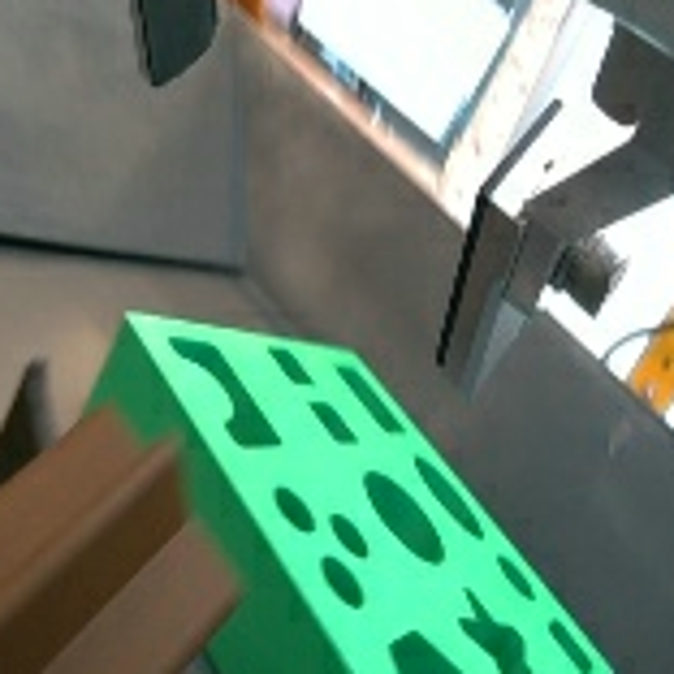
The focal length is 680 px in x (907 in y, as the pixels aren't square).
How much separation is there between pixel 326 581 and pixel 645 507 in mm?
337

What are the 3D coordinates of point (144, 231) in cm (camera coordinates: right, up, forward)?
(-14.8, 6.1, 50.6)

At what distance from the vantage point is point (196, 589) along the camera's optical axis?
6.05 inches

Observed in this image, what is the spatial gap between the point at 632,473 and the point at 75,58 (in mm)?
474

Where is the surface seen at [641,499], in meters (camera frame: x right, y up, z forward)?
(0.230, -0.092, 0.534)

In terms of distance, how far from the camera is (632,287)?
4.929ft

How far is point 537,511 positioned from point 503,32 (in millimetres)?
2020

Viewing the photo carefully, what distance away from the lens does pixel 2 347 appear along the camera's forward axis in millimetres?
324

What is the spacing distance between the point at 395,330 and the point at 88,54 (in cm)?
30.4

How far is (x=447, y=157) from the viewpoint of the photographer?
7.805ft

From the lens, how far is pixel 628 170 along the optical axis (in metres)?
0.09

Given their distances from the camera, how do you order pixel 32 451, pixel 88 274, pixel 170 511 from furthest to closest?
1. pixel 88 274
2. pixel 32 451
3. pixel 170 511

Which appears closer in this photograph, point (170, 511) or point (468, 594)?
point (170, 511)

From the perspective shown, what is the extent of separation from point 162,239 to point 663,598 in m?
0.43

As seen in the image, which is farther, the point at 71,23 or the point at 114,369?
the point at 71,23

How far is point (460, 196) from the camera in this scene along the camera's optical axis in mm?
2347

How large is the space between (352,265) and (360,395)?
154 mm

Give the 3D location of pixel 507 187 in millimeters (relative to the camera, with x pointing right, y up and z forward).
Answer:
(26, 17, 107)

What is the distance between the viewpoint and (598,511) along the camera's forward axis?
1.778 feet

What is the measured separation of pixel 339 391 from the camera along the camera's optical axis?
0.43 metres

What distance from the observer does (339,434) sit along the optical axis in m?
0.41

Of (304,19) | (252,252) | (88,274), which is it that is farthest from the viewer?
(304,19)

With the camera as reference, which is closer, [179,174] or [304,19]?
[179,174]
